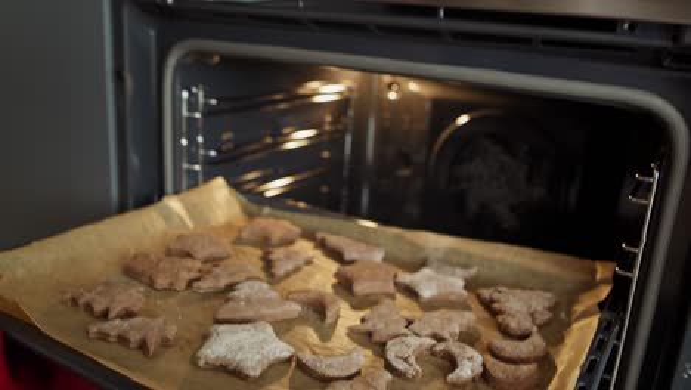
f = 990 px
the gingerbread cookie located at (244, 349) observed depth (centimetres): 72
longest extent of the gingerbread cookie located at (244, 349) (centimetres): 7
